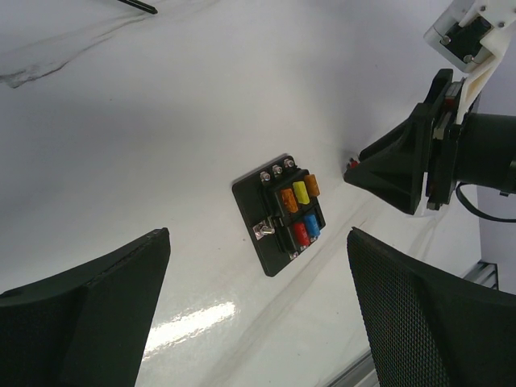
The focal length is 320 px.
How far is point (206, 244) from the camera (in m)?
0.23
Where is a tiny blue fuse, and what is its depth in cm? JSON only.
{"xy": [310, 221], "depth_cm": 25.7}
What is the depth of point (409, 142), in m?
0.25
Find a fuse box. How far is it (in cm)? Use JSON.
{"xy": [276, 197], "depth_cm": 24.5}
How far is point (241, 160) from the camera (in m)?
0.25
